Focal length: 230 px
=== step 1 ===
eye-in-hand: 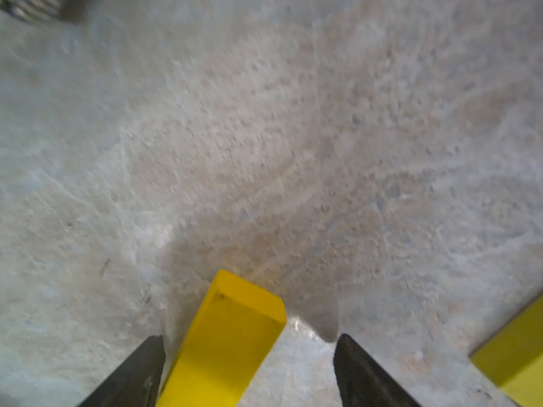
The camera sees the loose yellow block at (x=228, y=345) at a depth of 7.8 cm.
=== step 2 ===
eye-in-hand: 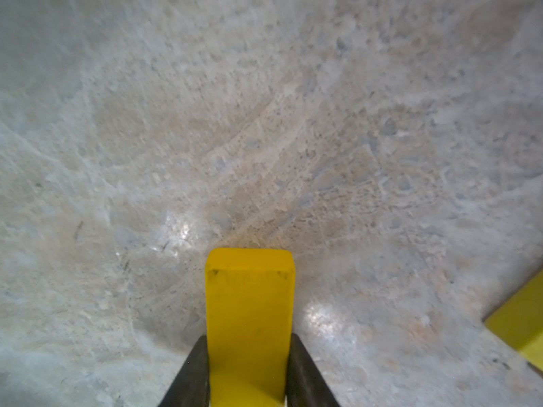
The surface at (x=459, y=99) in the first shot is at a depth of 8.1 cm.
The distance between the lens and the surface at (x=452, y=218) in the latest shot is 8.3 cm.
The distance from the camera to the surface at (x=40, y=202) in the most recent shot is 7.4 cm.
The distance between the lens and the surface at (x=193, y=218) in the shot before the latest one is 8.2 cm.
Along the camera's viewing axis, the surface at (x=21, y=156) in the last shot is 7.1 cm out.
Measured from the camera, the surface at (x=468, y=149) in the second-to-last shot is 8.5 cm away.
